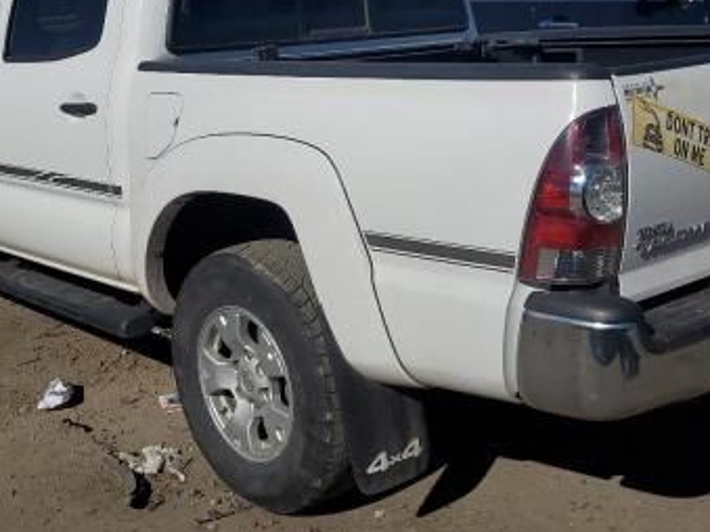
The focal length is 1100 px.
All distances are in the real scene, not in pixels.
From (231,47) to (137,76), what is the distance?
0.43m

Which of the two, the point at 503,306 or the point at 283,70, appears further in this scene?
the point at 283,70

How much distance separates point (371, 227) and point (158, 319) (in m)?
1.48

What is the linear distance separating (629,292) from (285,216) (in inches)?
47.2

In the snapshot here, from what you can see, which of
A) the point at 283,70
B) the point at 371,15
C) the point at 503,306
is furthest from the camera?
the point at 371,15

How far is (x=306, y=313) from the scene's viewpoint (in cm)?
328

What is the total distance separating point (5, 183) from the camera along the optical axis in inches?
185

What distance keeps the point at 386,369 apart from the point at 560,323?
622 mm

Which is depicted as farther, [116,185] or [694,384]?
[116,185]

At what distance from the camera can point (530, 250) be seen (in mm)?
2644

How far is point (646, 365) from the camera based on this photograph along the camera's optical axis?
8.78 feet

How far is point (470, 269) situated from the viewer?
276cm

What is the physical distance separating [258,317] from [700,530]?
1519mm

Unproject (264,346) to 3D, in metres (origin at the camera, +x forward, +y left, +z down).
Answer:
(3.54, 0.29, 0.26)

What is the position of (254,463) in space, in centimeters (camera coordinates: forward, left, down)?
(365, 33, 65)

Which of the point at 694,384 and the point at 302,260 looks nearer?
the point at 694,384

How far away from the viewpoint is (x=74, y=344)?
5.53 meters

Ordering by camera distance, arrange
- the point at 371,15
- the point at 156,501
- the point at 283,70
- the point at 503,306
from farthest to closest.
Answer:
the point at 371,15 > the point at 156,501 > the point at 283,70 > the point at 503,306

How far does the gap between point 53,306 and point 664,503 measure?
2456 mm

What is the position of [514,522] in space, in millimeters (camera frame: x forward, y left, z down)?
(3572, -510, 820)

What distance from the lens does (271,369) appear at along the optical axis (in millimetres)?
3528

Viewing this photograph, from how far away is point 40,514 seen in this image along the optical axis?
3.79 m

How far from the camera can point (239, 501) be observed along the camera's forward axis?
3.82 meters
